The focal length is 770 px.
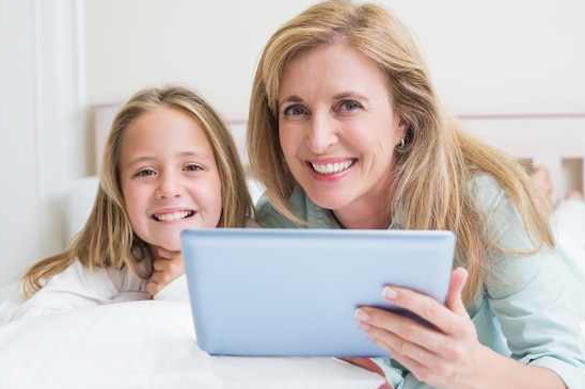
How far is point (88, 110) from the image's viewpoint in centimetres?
246

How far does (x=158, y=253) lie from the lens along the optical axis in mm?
1427

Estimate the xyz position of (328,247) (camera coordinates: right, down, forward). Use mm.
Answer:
(36, 54, 779)

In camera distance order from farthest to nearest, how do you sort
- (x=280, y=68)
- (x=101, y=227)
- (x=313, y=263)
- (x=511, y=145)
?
(x=511, y=145) > (x=101, y=227) > (x=280, y=68) > (x=313, y=263)

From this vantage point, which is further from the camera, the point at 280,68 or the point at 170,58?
the point at 170,58

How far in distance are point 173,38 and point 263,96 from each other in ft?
4.17

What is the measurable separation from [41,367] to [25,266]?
161 cm

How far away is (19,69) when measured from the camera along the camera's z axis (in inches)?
95.6

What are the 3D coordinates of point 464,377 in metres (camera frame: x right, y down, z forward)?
(0.20, 0.21, 0.88)

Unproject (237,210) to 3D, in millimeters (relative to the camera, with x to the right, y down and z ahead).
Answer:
(-102, 30, 1431)

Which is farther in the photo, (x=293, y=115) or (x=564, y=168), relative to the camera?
(x=564, y=168)

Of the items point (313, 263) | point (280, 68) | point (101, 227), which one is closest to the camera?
point (313, 263)

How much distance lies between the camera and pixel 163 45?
8.08 ft

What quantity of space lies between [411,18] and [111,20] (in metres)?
0.95

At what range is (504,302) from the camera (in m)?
1.13

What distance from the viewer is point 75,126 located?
8.05 feet

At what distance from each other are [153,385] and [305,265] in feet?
0.91

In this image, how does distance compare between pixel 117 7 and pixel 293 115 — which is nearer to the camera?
pixel 293 115

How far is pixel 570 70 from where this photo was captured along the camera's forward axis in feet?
8.07

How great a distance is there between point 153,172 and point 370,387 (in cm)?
61

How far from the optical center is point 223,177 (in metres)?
1.41

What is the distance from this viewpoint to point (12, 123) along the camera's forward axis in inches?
95.9

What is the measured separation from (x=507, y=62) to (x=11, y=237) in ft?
5.48
